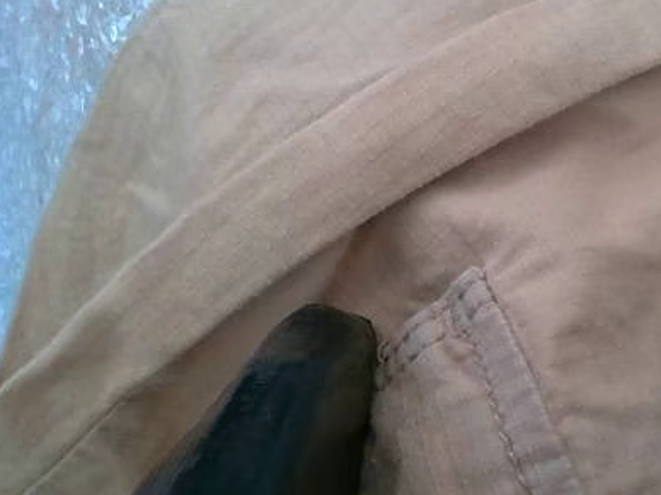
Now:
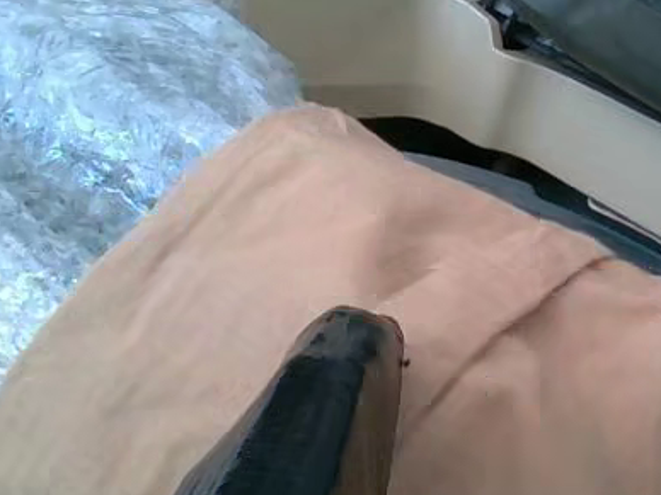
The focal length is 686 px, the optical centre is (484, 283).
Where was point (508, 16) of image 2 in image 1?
out of view
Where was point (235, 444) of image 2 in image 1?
on the gripper
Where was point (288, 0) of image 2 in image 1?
out of view
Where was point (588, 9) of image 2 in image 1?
out of view
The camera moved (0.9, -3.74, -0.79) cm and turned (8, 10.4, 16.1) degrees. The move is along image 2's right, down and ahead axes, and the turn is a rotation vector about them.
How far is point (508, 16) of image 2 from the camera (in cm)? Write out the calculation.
Match in image 1: out of view, so can't triangulate
Estimated depth: about 47.0 cm
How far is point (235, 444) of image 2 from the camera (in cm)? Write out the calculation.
Match in image 1: it moves with the camera, so can't triangulate
Estimated depth: about 6.4 cm
